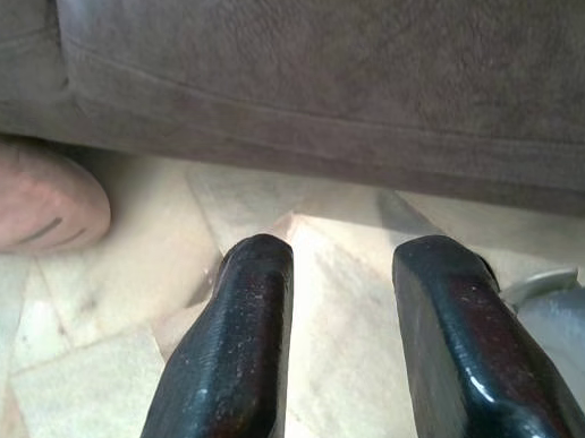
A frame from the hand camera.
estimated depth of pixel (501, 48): 20.2 centimeters
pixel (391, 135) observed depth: 26.1 centimeters
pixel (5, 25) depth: 31.1 centimeters
